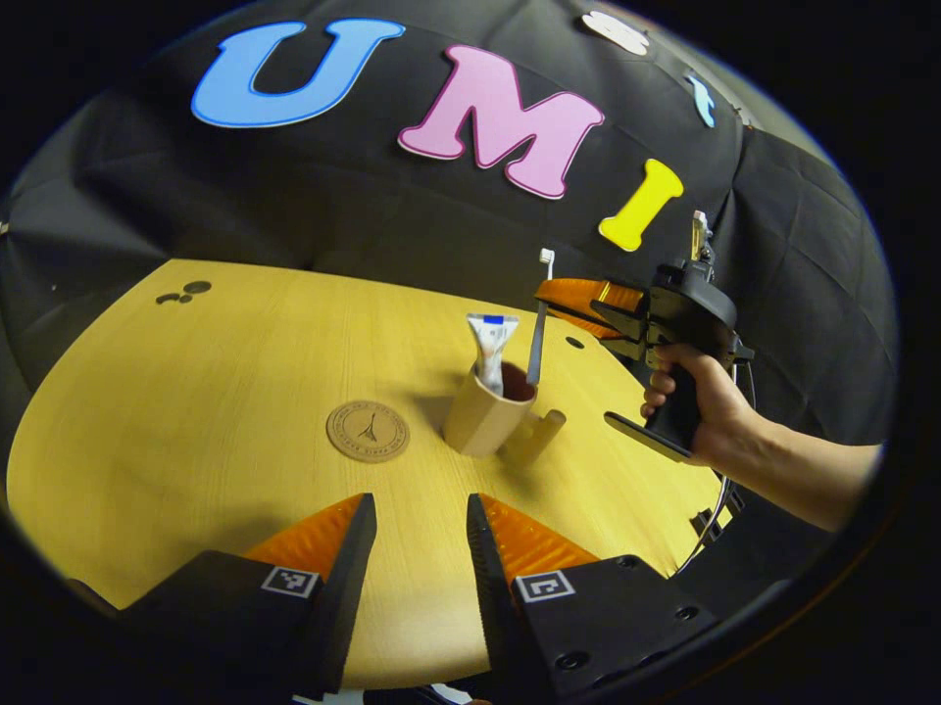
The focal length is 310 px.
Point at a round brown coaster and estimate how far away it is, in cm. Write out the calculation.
Position in the image: (366, 429)
Opposite edges: (328, 418), (406, 444)
Apparent span = sqrt((406 - 328)^2 + (444 - 418)^2) = 82 px
True span: about 8.8 cm
Distance from the camera = focal length * true span / apparent span = 310 * 8.8 / 82 = 33.3 cm
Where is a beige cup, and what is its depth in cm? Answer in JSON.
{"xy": [483, 417], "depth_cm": 30.3}
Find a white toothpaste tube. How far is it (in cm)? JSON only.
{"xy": [492, 326], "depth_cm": 27.6}
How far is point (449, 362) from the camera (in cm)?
47.9
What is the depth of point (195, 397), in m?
0.274
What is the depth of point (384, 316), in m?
0.537
